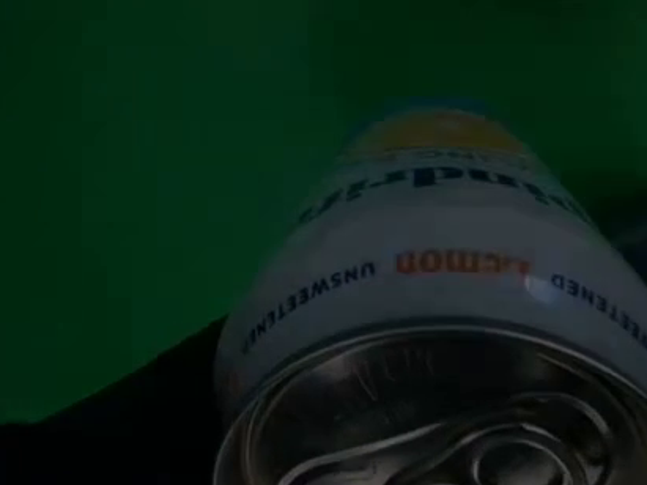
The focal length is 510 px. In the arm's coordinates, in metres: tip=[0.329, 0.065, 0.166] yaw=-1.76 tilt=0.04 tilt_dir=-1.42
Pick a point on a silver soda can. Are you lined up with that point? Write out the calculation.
Silver soda can: pixel (451, 370)
Going straight down, the gripper lands at: (412, 318)
Error right in the picture ≈ -0.002 m
Error up in the picture ≈ 0.019 m, ignoring height (the point only appears below the landing spot because of the viewpoint)
Picture right, in the arm's axes = (cos(yaw), sin(yaw)) = (cos(-1.76), sin(-1.76)) = (-0.188, -0.982)
Picture up, in the arm's axes = (-sin(yaw), cos(yaw)) = (0.982, -0.188)
Move = error right × picture right + error up × picture up = -0.002 × (-0.188, -0.982) + 0.019 × (0.982, -0.188) = (0.019, -0.002) m
New position = tip + move = (0.329, 0.065) + (0.019, -0.002) = (0.348, 0.063) m
Distance to move = √(0.019² + (-0.002)²) = 0.019 m
Lined up (within 0.02 m)? 0.019 < 0.02, so yes
